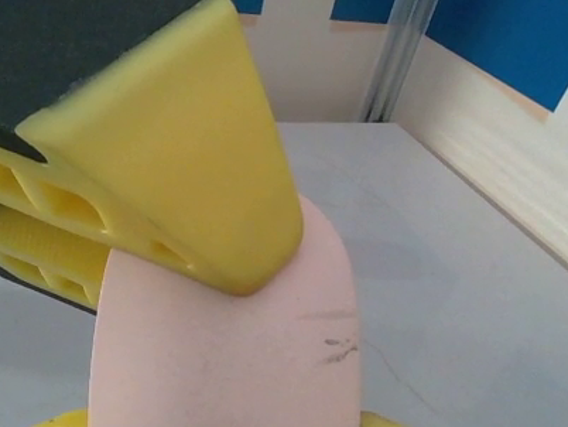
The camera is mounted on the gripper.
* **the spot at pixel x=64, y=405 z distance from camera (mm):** 352
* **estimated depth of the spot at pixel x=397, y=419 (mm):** 415
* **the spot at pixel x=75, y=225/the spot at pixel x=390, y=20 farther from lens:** spot at pixel x=390, y=20
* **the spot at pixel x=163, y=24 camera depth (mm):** 73
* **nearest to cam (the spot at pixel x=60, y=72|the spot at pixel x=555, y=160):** spot at pixel x=60, y=72
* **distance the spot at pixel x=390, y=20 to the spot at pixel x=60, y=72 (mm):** 845
